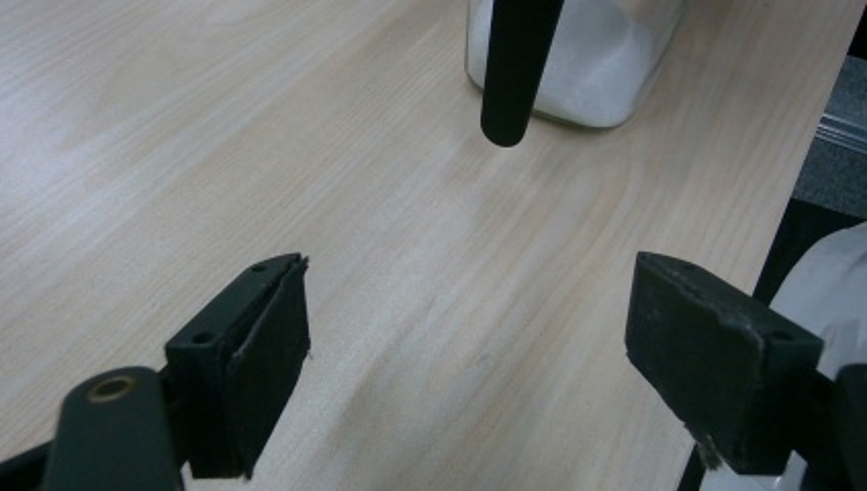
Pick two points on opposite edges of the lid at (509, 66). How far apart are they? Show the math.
True size: about 1.6 cm
Edges: (487, 60), (540, 76)
Size in pixels = sqrt((540 - 487)^2 + (76 - 60)^2) = 55 px
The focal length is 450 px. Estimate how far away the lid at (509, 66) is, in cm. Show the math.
Depth = focal length * true size / size in pixels = 450 * 1.6 / 55 = 13.1 cm
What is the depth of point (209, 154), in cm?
17.5
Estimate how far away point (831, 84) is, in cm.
18.8
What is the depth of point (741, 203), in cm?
15.8
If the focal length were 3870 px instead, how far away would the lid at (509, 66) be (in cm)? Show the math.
Depth = focal length * true size / size in pixels = 3870 * 1.6 / 55 = 112.6 cm
